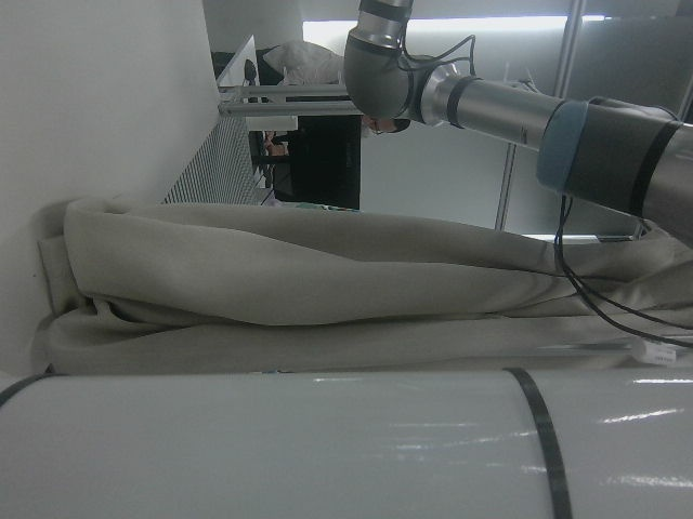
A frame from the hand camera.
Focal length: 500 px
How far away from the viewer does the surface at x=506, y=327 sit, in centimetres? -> approx. 63.2 centimetres
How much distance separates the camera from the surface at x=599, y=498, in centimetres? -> approx. 20.3 centimetres
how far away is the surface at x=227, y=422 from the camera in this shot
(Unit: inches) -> approx. 9.2 inches
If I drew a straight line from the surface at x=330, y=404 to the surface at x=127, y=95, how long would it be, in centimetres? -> approx. 75.4 centimetres
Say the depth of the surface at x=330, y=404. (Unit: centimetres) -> approx. 24.1 centimetres
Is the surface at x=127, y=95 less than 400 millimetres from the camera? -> no
